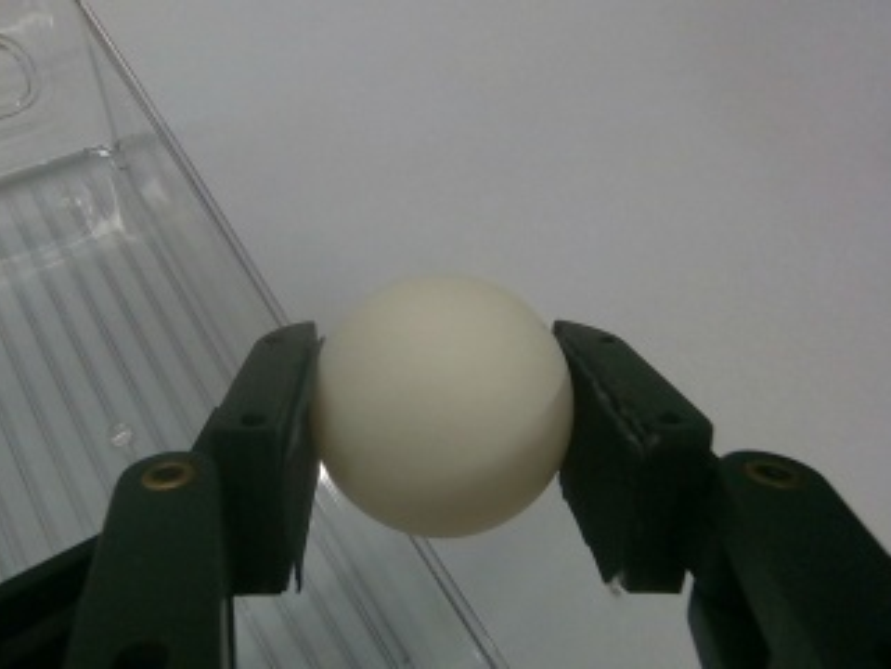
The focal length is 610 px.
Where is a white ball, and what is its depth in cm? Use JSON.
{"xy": [444, 388], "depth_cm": 7.1}
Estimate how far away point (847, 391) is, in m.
0.26
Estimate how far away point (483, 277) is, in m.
0.26
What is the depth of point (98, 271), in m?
0.23
